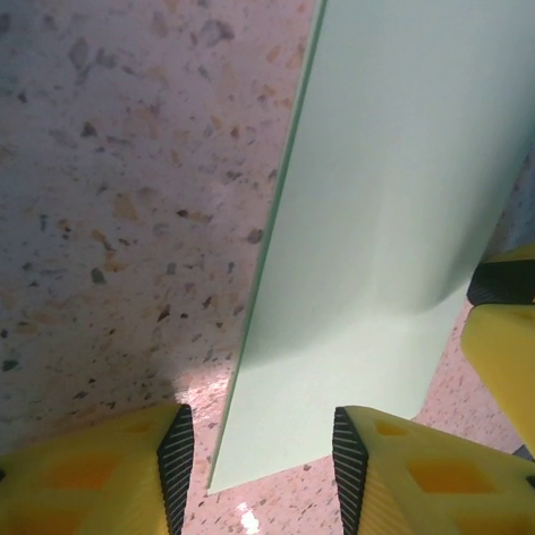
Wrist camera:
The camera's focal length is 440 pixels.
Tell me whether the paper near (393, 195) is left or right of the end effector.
Easy: right.
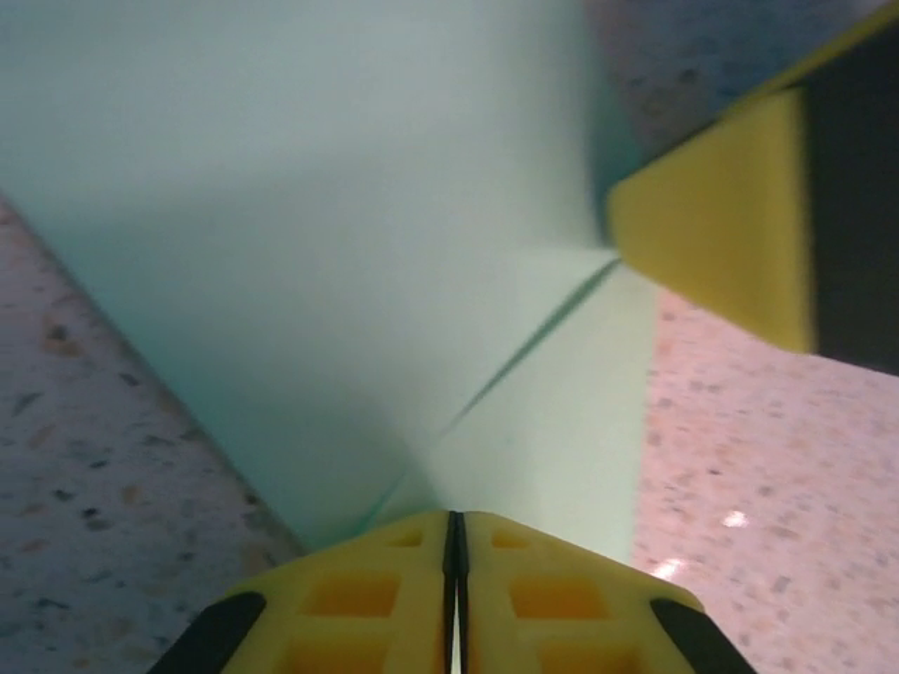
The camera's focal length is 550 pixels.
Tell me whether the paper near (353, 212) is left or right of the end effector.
Easy: left.
